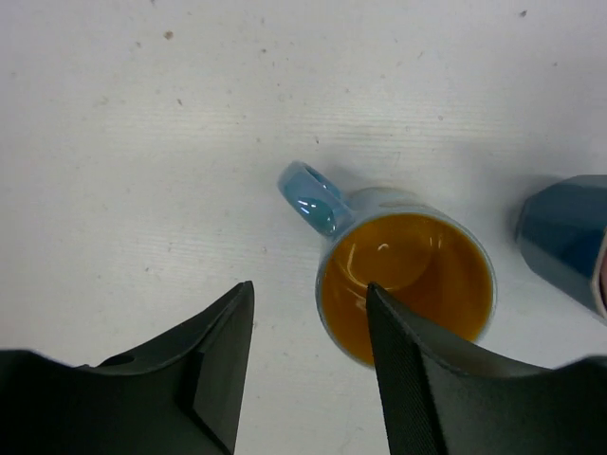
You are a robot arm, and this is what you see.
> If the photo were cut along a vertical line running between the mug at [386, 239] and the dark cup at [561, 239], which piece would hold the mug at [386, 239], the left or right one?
Left.
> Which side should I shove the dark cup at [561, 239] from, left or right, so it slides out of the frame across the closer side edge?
Left.
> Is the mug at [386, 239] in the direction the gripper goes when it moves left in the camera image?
No.
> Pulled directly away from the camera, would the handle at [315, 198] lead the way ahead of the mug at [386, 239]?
No.
